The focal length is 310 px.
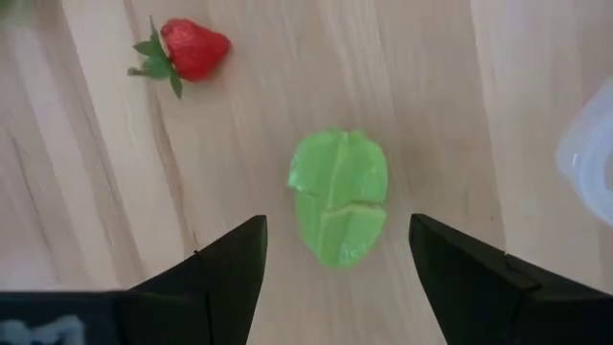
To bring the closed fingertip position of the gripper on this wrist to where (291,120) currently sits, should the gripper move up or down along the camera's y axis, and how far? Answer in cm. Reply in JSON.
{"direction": "up", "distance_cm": 5.0}

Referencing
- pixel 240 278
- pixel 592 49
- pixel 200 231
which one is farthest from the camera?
pixel 200 231

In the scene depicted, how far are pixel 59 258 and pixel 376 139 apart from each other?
24.4 centimetres

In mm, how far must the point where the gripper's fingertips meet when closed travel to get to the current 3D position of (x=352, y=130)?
83

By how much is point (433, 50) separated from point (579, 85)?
0.247ft

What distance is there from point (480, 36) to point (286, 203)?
14.0 cm

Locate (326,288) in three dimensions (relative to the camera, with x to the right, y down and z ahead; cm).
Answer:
(1.2, 7.3, 19.8)

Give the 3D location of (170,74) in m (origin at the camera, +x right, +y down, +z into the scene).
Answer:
(-0.073, -0.053, 0.163)

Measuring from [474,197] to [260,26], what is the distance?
0.156m

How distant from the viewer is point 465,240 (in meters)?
0.082

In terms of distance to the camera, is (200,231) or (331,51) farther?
(200,231)

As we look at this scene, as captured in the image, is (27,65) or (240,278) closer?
(240,278)

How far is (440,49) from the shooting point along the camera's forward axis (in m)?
0.164

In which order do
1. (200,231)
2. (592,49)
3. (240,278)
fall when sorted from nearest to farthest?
(240,278), (592,49), (200,231)

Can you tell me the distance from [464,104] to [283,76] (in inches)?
3.98

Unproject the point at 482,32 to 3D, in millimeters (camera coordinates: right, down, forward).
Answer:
(91, -74, 160)

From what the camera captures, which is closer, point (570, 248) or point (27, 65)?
point (570, 248)

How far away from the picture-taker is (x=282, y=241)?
0.197 metres

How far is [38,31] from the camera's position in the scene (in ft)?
0.656

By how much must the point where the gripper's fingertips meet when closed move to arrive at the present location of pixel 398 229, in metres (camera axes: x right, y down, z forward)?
(0.044, 0.014, 0.075)

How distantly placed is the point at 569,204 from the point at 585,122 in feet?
0.145

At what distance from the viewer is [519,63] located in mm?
159

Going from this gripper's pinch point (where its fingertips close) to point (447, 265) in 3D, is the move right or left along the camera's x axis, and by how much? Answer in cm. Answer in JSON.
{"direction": "right", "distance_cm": 2.6}

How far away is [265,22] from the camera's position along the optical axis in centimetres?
17.6

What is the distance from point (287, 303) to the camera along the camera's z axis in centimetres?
20.4

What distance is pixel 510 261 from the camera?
0.227 feet

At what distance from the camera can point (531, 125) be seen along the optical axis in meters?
0.163
